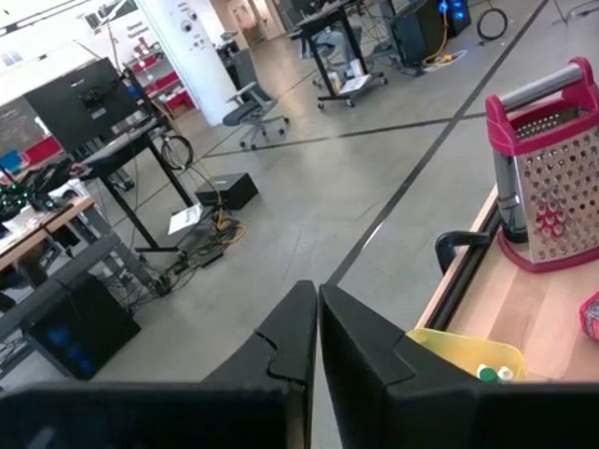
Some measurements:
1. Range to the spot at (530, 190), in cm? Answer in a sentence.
The distance from the camera to the spot at (530, 190) is 51.4 centimetres.
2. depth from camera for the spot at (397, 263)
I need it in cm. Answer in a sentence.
Along the camera's viewing axis, the spot at (397, 263) is 203.5 centimetres out.
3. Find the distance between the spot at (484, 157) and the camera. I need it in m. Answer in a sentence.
Relative to the camera, the spot at (484, 157) sits at a depth of 2.449 metres.
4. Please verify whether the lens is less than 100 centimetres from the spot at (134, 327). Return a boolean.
False
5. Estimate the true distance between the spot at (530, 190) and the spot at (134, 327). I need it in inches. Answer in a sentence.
The distance separating the spot at (530, 190) and the spot at (134, 327) is roughly 102.4 inches.
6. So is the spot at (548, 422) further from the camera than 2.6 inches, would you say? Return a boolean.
False
